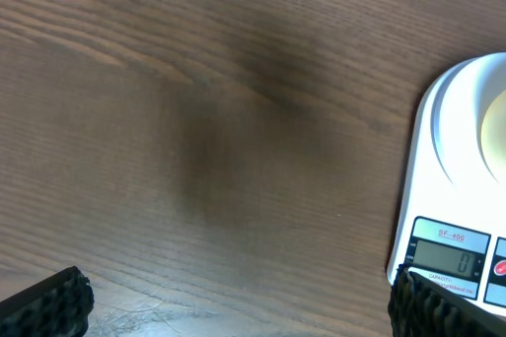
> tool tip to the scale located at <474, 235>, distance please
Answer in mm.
Approx. 253 millimetres.
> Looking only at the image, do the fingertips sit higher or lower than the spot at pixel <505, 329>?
Higher.
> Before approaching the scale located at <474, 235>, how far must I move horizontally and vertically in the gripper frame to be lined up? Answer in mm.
191 millimetres to the right / 84 millimetres down.
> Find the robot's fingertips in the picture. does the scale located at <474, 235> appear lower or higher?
Higher.
